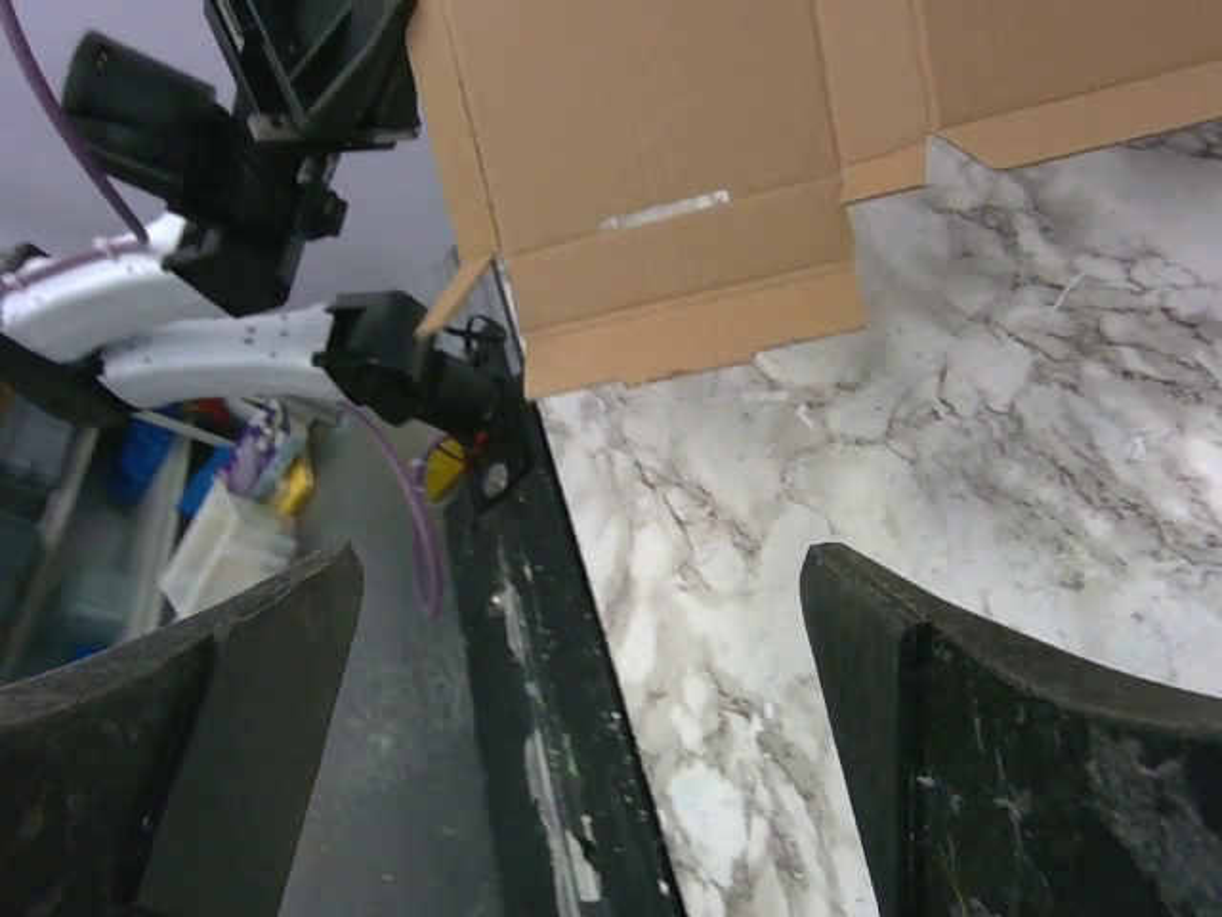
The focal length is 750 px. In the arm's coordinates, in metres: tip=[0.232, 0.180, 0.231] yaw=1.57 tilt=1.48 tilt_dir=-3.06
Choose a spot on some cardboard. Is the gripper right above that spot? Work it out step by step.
Cardboard: at (659, 161)
Where the gripper would land: (1004, 725)
Offset right in the image ~ -0.006 m
Offset up in the image ~ 0.171 m
Image right, in the arm's axes = (cos(yaw), sin(yaw)) = (cos(1.57), sin(1.57)) = (0.001, 1.000)
Image up, in the arm's axes = (-sin(yaw), cos(yaw)) = (-1.000, 0.001)
Move = offset right * image right + offset up * image up = -0.006 * (0.001, 1.000) + 0.171 * (-1.000, 0.001) = (-0.171, -0.006) m
Goal = tip + move = (0.232, 0.180) + (-0.171, -0.006) = (0.061, 0.174) m
Distance to move = sqrt((-0.171)**2 + (-0.006)**2) = 0.171 m
Lined up (within 0.02 m)? 0.171 >= 0.02, so no
